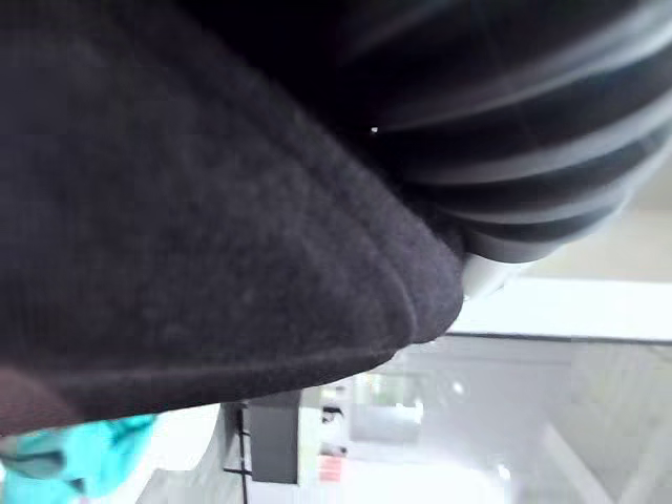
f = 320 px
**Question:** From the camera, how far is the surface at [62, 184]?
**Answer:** 1.8 inches.

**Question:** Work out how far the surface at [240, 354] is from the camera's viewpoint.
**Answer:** 2.8 inches.

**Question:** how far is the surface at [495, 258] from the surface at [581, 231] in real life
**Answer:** 0.8 inches.

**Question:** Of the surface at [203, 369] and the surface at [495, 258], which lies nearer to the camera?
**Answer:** The surface at [203, 369].

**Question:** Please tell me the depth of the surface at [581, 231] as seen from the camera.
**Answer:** 3.0 inches.

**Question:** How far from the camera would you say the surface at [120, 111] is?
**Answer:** 2.0 inches.

